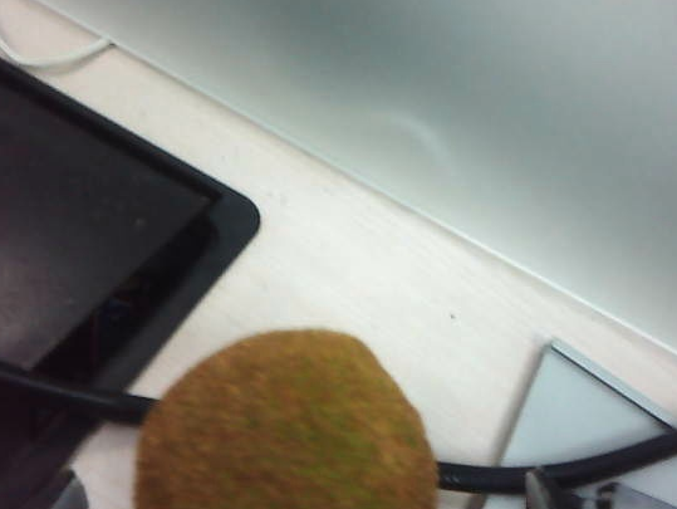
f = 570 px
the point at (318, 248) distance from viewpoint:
19.2 centimetres.
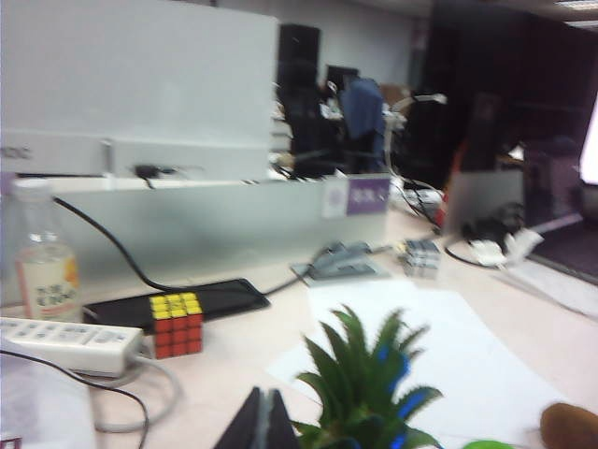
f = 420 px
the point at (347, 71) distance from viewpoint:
505.3 centimetres.
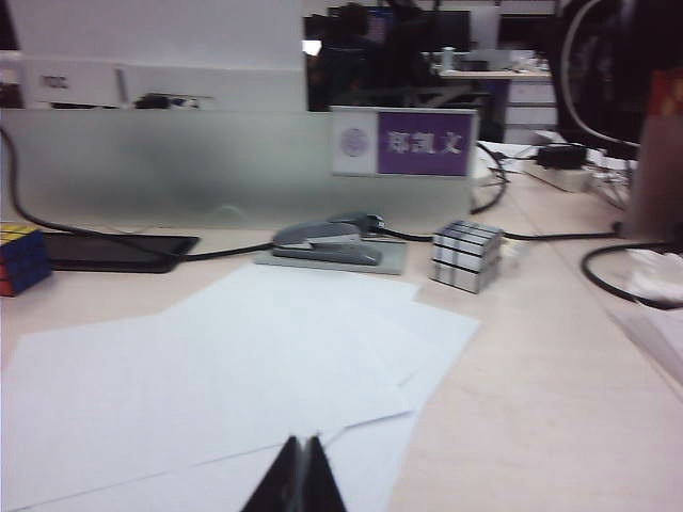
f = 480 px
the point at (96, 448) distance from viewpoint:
32.4 centimetres.
